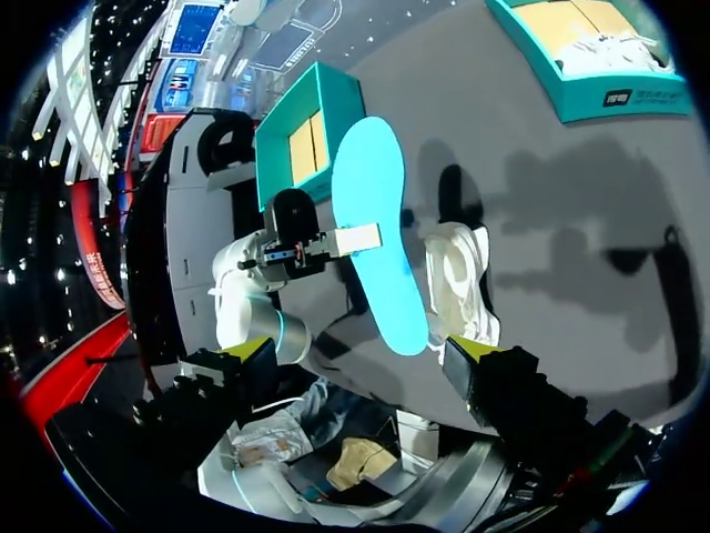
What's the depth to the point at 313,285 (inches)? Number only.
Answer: 30.0
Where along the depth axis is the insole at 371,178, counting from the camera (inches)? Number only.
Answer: 8.7
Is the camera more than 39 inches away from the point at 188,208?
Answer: Yes.
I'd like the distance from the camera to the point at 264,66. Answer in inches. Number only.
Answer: 136.9
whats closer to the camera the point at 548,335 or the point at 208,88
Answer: point at 548,335
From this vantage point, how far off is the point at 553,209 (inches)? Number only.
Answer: 10.7
